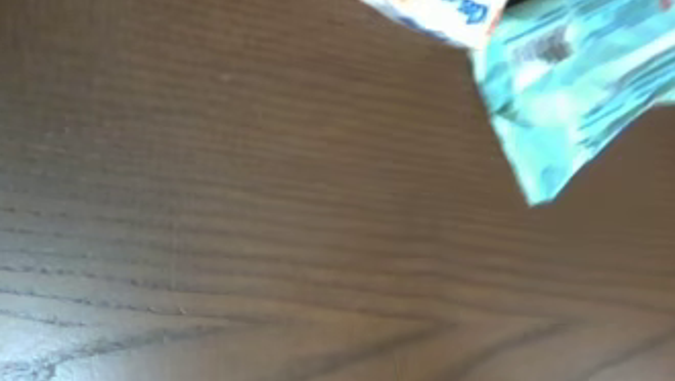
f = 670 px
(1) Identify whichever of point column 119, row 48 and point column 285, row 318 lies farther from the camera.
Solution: point column 285, row 318
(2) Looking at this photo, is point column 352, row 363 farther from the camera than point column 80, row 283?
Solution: Yes
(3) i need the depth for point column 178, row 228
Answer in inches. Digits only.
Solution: 9.6
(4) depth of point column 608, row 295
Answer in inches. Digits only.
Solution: 14.8
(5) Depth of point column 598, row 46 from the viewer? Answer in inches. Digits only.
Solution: 11.0
